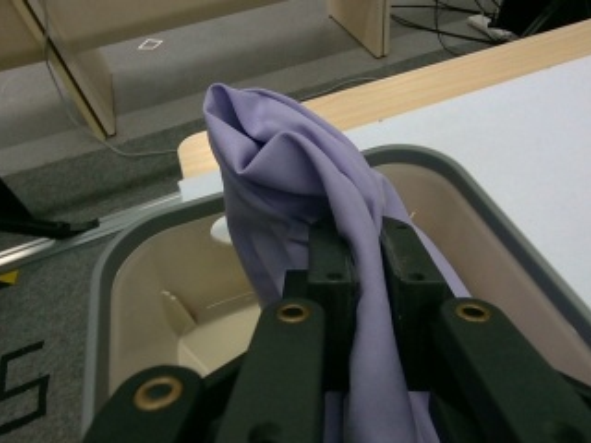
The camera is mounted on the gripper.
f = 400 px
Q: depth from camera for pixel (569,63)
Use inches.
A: 16.3 inches
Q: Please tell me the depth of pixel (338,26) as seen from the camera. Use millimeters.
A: 2035 millimeters
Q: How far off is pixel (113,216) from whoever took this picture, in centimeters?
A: 132.9 centimeters
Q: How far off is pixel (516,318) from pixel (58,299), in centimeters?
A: 123.8 centimeters
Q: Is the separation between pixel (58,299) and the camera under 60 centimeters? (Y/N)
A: N
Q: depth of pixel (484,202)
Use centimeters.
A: 18.9 centimeters
